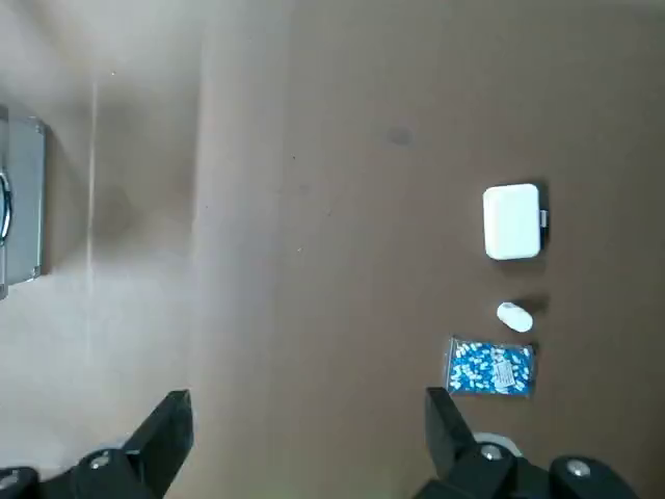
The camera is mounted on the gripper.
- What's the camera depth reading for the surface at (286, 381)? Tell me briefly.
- From the viewpoint of this photo, the surface at (286, 381) is 65 cm away.
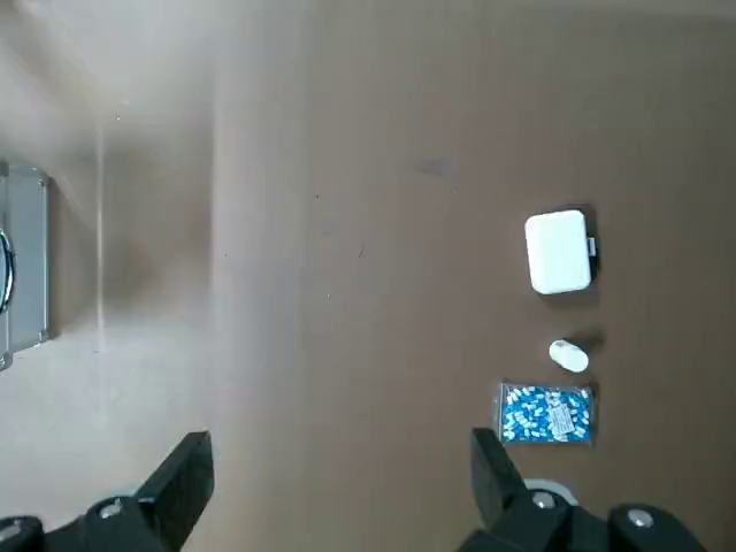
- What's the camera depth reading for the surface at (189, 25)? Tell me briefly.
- From the viewpoint of this photo, the surface at (189, 25) is 61 cm away.
